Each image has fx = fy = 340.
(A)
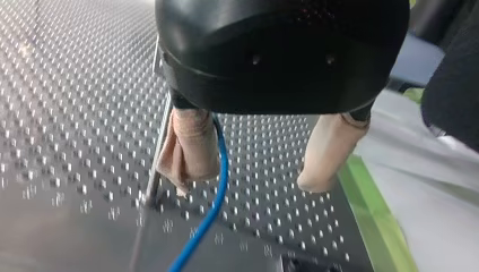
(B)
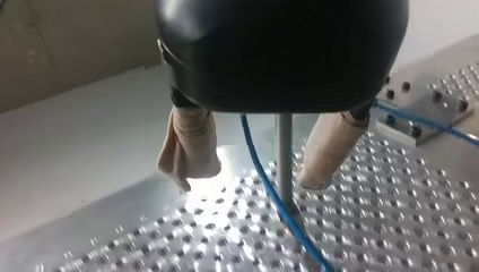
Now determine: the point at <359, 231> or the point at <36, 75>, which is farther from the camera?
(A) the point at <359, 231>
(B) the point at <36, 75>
(B) the point at <36, 75>
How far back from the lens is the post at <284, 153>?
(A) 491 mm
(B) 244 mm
(B) 244 mm
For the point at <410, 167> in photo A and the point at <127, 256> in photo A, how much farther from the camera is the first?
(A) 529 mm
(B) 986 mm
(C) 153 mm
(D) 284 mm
(D) 284 mm
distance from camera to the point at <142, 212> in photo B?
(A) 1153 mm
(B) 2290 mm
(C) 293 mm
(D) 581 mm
(C) 293 mm
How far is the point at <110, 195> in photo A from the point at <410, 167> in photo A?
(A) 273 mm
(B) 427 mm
(B) 427 mm
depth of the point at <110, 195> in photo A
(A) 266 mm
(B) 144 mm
(A) 266 mm
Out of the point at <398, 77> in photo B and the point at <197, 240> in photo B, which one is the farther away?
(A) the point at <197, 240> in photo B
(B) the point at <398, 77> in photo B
(B) the point at <398, 77> in photo B
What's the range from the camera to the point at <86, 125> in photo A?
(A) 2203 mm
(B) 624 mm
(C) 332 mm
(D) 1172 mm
(C) 332 mm
